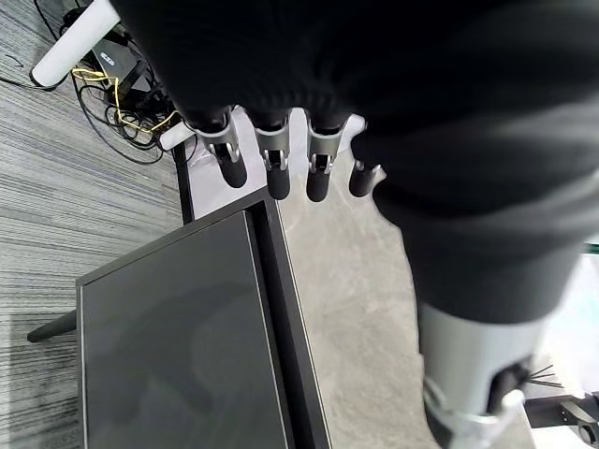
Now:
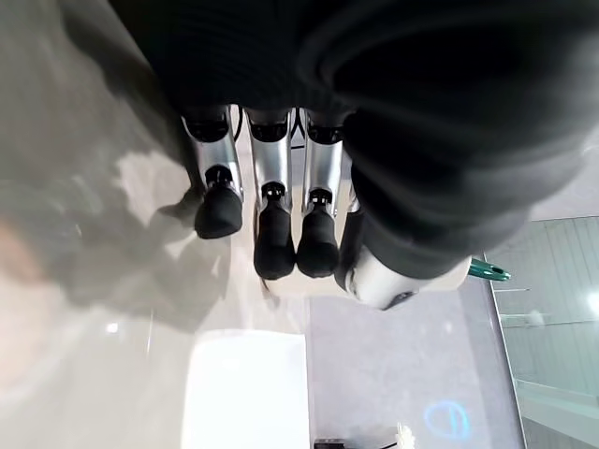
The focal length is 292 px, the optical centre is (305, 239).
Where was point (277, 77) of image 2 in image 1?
on the gripper
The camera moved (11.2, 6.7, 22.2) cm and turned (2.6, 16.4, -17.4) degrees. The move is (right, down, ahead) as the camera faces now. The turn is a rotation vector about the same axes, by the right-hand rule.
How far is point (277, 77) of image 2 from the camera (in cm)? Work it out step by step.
In image 1: it moves with the camera, so can't triangulate
Estimated depth ≈ 6.9 cm
